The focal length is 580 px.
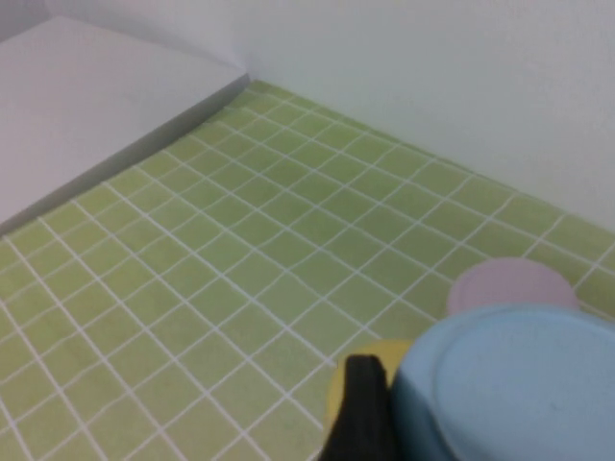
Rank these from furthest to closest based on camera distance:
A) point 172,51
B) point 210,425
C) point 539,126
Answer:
point 172,51
point 539,126
point 210,425

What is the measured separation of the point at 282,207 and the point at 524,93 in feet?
0.846

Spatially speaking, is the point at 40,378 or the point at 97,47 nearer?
the point at 40,378

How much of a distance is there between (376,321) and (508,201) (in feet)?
0.625

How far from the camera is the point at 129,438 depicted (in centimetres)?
43.5

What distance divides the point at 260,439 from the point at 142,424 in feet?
0.313

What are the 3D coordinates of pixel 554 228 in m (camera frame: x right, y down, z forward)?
(0.228, -0.009, 0.525)

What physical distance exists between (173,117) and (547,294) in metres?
0.611

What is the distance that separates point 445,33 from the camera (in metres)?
0.522

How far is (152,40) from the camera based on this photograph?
1024 millimetres

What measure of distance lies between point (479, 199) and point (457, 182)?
1.29 inches

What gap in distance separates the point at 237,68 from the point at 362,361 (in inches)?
31.36

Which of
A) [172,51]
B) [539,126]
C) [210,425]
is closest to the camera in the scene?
[210,425]

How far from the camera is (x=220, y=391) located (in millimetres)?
453

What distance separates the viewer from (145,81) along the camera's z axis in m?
0.892

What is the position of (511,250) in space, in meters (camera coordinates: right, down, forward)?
(0.186, 0.010, 0.514)

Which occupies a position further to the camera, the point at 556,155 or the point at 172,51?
the point at 172,51

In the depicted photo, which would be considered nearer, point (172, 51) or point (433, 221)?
point (433, 221)

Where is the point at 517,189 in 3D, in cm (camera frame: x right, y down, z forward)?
(21.1, -4.7, 56.7)

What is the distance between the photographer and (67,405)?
469 millimetres

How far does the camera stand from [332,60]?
0.669 m

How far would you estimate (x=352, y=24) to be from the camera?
0.610 metres

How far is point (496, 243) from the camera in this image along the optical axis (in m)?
0.523
